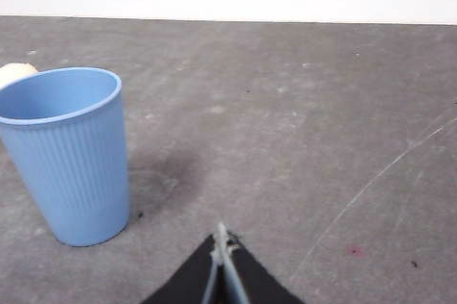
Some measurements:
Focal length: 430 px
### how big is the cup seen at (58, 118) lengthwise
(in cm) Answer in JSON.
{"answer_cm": 12.4}

